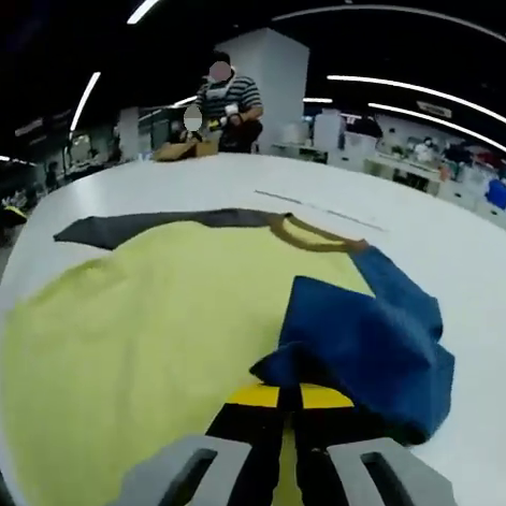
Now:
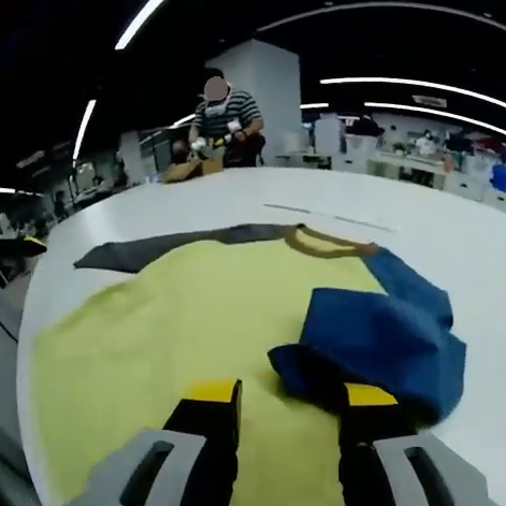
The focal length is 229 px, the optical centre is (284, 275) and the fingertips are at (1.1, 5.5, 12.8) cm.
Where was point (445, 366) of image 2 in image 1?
[434, 381]
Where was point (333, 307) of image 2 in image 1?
[317, 301]
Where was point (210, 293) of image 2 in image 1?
[183, 278]
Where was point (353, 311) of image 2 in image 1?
[340, 310]
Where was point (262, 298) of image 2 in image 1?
[239, 287]
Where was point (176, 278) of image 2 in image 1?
[154, 258]
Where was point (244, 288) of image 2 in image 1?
[220, 275]
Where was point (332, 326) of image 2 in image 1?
[317, 323]
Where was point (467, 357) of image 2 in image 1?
[455, 371]
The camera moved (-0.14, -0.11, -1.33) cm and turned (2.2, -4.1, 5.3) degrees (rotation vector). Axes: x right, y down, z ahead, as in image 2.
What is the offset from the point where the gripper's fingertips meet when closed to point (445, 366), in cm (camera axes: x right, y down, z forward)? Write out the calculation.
Same point in image 1: (434, 381)
Lens distortion: too large to triangulate
Depth: about 11.0 cm
Right of the camera: about 10.3 cm
Down from the camera: about 5.8 cm
Offset = (right, down, depth) - fingertips = (10.3, 5.8, 11.0) - (1.1, 5.5, 12.8) = (9.2, 0.3, -1.8) cm
Between the fingers? no
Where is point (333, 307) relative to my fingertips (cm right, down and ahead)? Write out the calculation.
Same point in image 1: (317, 301)
Lens distortion: small
With the camera's turn undone = (317, 301) rotated by (-2.2, 4.1, -5.3) degrees = (337, 306)
Disparity in x = 337 - 333 = 4 px, too small to triangulate
Depth: about 14.2 cm
Right of the camera = (x - centre x) * depth / focal length = (333 - 284) * 14.2 / 229 = 3.0 cm
Down from the camera = (y - centre y) * depth / focal length = (307 - 275) * 14.2 / 229 = 2.0 cm
Offset = (right, down, depth) - fingertips = (3.0, 2.0, 14.2) - (1.1, 5.5, 12.8) = (1.9, -3.5, 1.4) cm
Between the fingers? no
